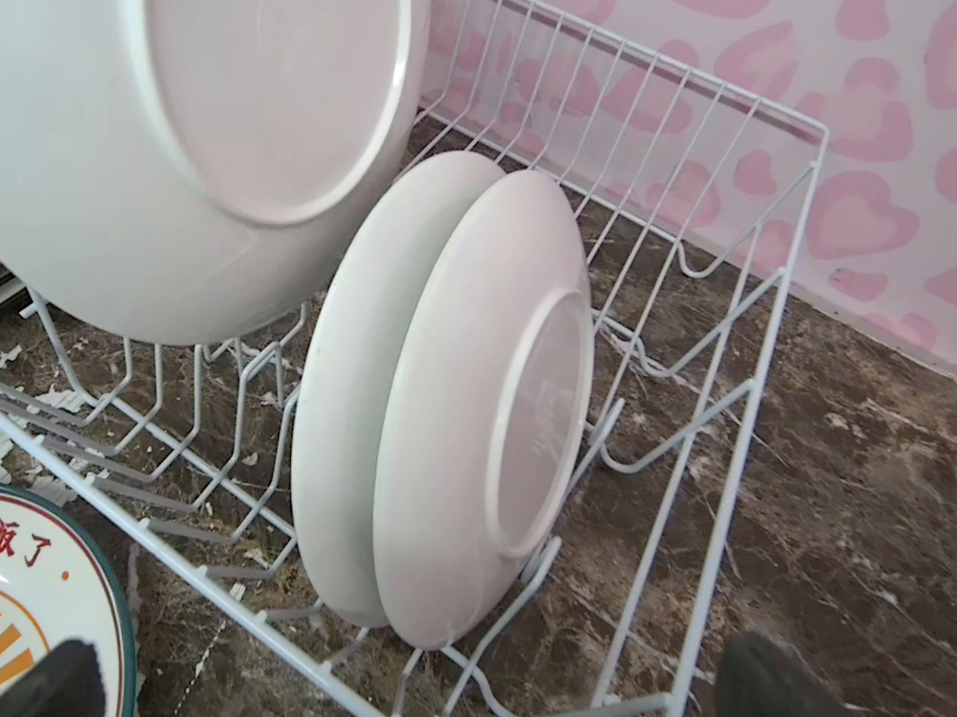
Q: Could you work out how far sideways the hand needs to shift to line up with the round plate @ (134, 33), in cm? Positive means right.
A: -6.1
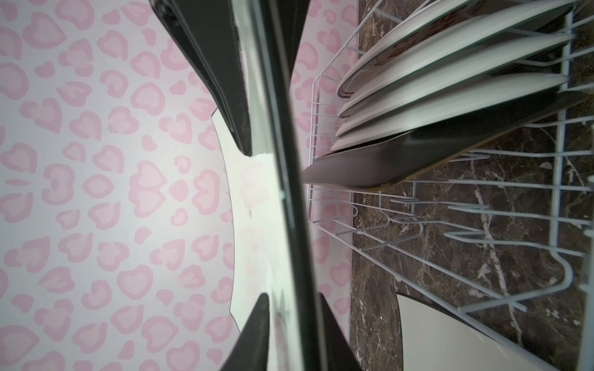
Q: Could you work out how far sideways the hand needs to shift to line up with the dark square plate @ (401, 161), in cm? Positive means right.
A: +7.3
